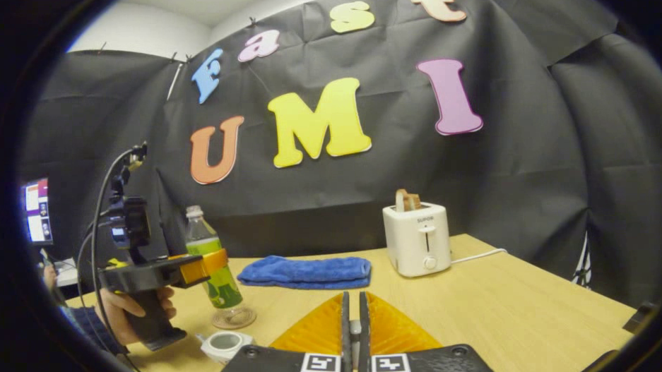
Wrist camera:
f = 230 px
- Depth of the coaster near (235, 318) from the viewer? Tell me briefly.
- Roughly 33.4 cm from the viewpoint.
- How far does the camera sit from the bottle near (205, 250)? Tell me briefly.
- Close to 30.6 cm.
- From this vantage point, how far off is the white toaster near (417, 238)? Tell me briefly.
- About 41.8 cm from the camera.
- The folded blue cloth near (306, 271) and the coaster near (235, 318): distance? Tell me briefly.
- approx 22.2 cm
